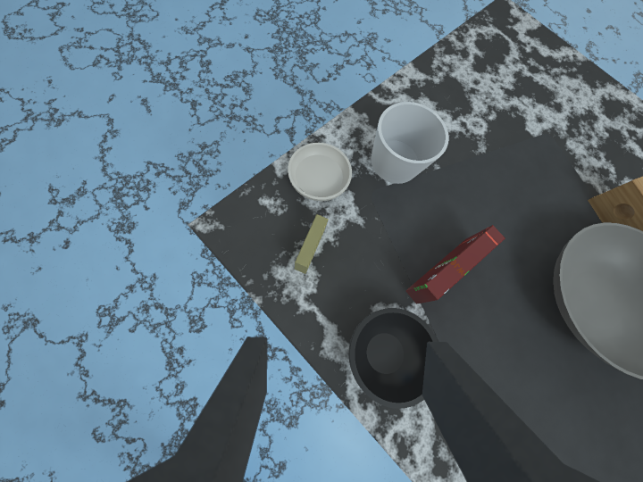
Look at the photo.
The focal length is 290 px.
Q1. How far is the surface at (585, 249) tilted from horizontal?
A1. 38 degrees.

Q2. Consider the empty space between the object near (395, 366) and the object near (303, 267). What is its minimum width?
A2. 0.07 m.

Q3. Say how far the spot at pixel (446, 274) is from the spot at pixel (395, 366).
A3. 0.11 m.

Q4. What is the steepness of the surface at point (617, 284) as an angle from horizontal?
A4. 3 degrees.

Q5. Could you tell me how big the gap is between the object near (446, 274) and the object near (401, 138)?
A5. 0.09 m.

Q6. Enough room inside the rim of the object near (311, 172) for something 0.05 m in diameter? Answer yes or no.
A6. Yes.

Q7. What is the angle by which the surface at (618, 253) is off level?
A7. 40 degrees.

